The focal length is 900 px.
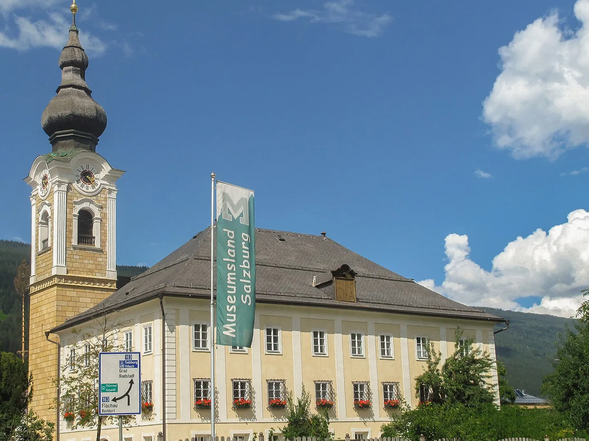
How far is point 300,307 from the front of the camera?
137 ft

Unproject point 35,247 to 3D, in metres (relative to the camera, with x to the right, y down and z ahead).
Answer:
(-15.27, 1.58, 52.24)

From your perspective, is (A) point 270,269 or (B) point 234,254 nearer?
(B) point 234,254

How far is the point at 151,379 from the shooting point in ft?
124

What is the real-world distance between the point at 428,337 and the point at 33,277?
22927 millimetres

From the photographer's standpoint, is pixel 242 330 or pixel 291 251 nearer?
pixel 242 330

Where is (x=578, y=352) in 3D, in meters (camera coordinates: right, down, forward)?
(9.77, 4.56, 31.57)

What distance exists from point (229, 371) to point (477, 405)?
1078cm

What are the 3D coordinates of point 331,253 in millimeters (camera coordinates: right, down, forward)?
(2029, 1803, 49747)

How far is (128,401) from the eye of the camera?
950 inches

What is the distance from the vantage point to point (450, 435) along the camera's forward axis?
29428 mm

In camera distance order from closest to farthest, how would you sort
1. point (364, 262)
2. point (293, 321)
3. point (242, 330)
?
point (242, 330), point (293, 321), point (364, 262)

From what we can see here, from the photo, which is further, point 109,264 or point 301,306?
point 109,264

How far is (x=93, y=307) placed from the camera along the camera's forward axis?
157 feet

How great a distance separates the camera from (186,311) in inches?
1514

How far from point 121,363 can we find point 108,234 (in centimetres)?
2850

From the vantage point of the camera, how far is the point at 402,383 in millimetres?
44437

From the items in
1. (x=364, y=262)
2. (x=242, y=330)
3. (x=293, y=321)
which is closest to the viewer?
(x=242, y=330)

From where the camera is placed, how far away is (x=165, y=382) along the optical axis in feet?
121

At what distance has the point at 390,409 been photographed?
4337 centimetres

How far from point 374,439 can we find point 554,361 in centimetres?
888

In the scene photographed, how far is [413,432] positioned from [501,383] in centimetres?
3464

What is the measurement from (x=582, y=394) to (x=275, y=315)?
1449 cm
